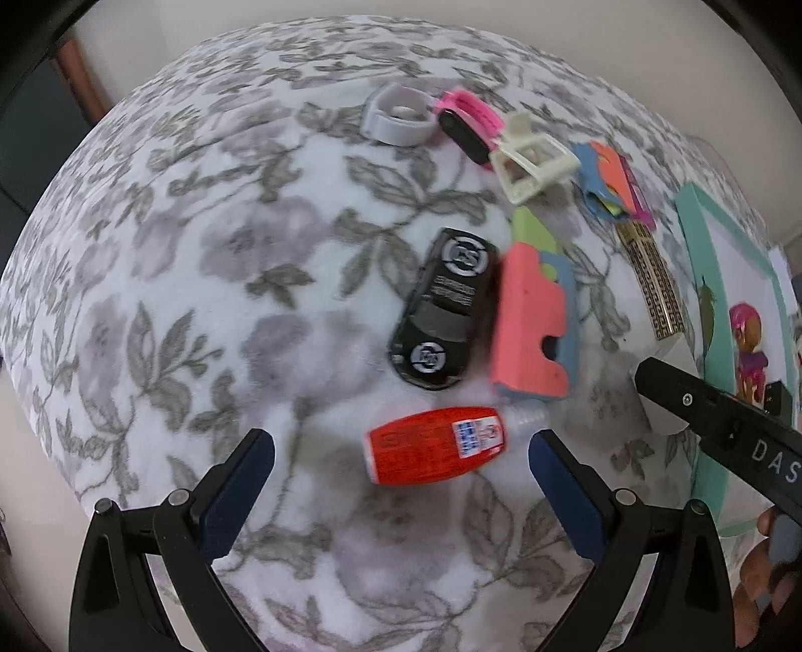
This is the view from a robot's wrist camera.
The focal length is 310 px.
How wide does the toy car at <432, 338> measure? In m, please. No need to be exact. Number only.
0.03
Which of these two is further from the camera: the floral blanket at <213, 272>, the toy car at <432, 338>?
floral blanket
